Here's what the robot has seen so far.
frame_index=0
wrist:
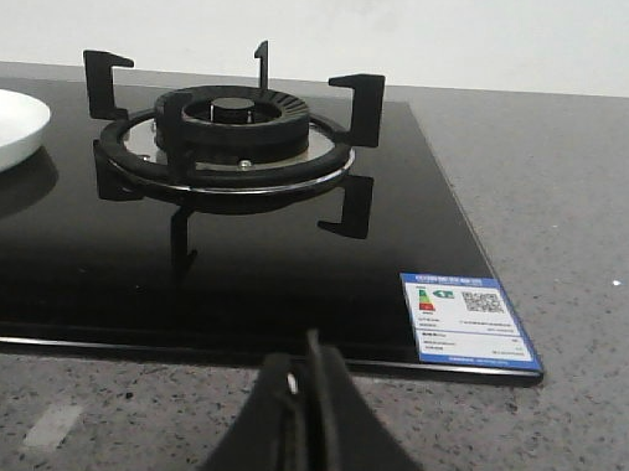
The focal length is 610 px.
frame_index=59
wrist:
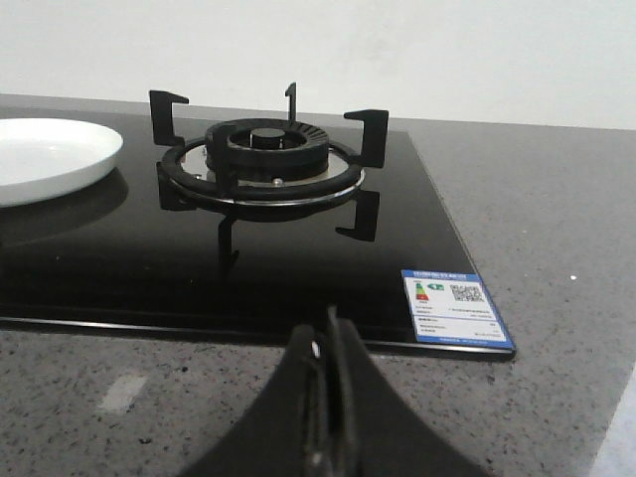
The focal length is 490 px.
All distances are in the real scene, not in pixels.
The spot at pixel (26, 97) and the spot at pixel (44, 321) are 56cm apart.
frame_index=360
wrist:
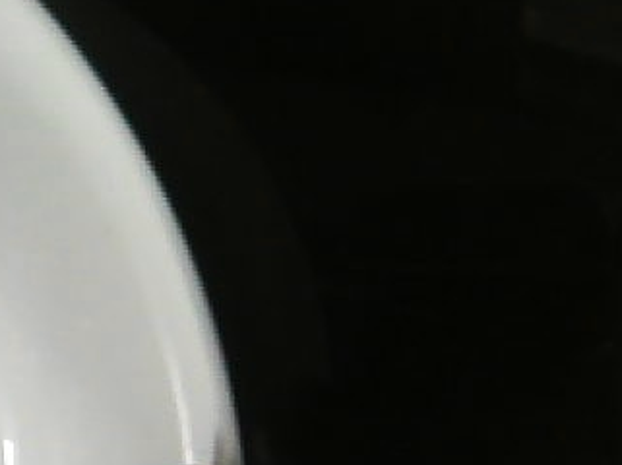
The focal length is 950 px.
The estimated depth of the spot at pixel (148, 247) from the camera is 13cm.
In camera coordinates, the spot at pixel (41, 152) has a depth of 13cm.
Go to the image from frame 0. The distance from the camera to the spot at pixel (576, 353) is 26cm.
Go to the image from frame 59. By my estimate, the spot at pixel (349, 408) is 8cm from the camera.
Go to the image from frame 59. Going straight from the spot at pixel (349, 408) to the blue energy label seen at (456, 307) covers 20cm.
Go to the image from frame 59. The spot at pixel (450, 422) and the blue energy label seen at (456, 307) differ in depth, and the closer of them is the spot at pixel (450, 422).
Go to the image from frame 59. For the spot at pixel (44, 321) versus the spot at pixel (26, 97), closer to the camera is the spot at pixel (44, 321).
